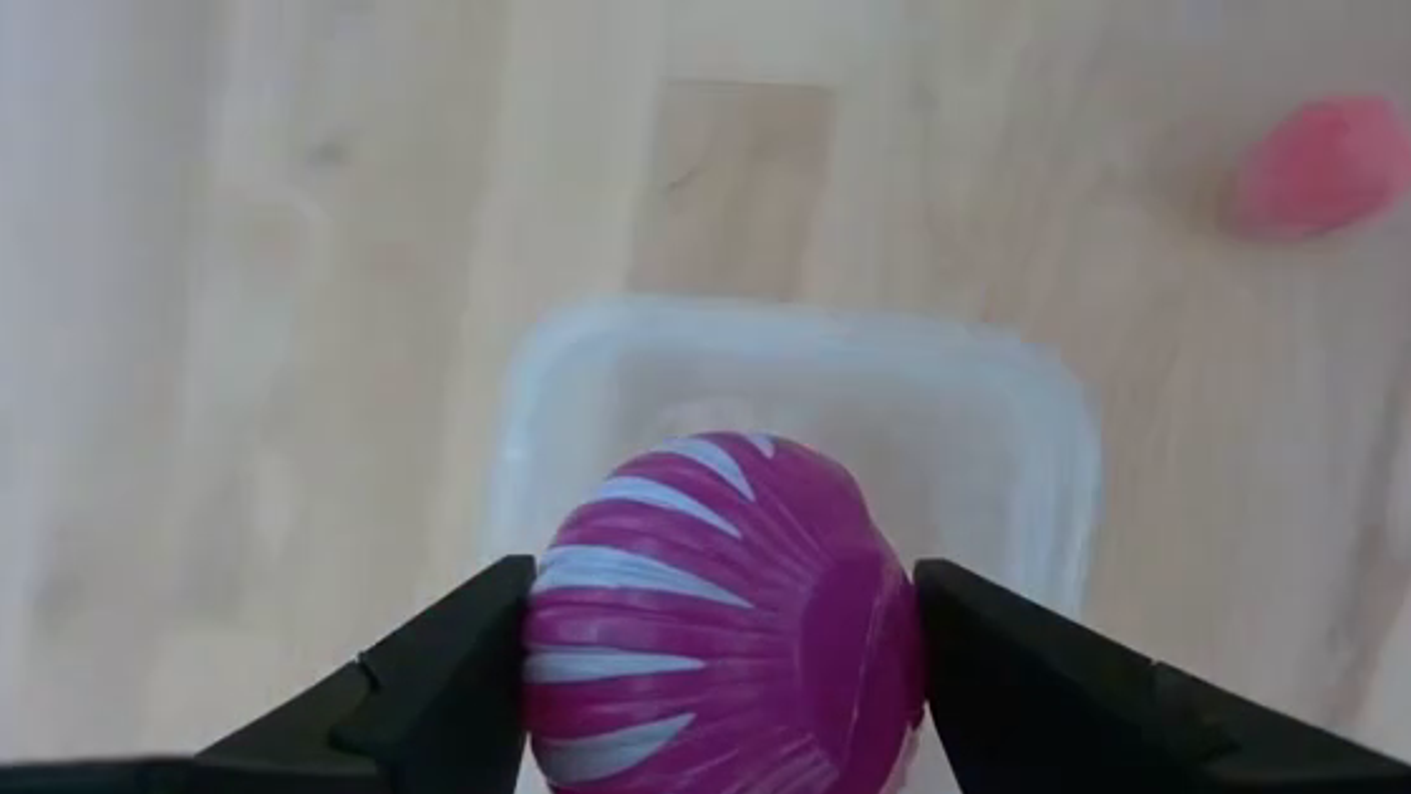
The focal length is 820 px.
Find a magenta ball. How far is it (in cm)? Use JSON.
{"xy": [726, 671], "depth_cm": 8.1}
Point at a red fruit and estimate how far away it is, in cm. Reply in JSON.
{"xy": [1331, 167], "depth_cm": 18.6}
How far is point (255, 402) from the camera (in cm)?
25.2
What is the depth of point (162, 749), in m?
0.265
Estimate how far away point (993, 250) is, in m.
0.203
